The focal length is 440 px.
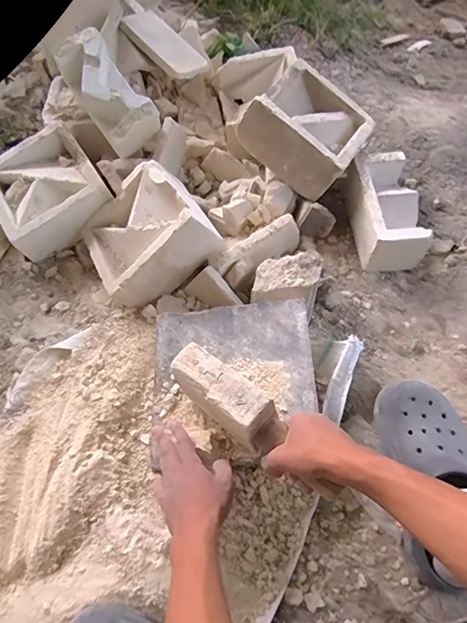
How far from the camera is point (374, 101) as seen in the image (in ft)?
3.337

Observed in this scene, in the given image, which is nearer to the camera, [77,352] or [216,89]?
[77,352]

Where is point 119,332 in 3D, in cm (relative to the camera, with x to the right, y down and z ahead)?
(-19.4, 3.6, 75.1)

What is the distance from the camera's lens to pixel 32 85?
3.726 ft

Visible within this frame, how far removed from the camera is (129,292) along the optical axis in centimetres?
74.5

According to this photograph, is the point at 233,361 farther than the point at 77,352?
No

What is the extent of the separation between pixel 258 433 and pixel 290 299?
10.03 inches

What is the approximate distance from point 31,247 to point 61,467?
412 millimetres

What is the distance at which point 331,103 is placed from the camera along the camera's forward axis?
0.858m

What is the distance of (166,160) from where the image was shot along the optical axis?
2.854 feet

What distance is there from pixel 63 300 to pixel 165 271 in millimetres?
208

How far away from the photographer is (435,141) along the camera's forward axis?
92.6 cm

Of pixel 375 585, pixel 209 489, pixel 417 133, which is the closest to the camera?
pixel 209 489

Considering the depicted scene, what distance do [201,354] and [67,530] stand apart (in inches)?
11.54

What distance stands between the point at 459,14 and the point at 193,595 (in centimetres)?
188.2

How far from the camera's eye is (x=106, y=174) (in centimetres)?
86.7

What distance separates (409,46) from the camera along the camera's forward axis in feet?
4.645

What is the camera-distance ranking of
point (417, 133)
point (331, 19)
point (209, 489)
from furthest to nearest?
point (331, 19), point (417, 133), point (209, 489)

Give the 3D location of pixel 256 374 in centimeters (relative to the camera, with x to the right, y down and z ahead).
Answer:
(3.5, 9.4, 65.6)

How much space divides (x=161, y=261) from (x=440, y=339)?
0.489 m

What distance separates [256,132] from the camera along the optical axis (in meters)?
0.789

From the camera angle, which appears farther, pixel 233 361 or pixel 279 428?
pixel 233 361

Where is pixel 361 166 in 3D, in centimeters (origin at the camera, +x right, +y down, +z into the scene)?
(23.3, -26.4, 80.2)
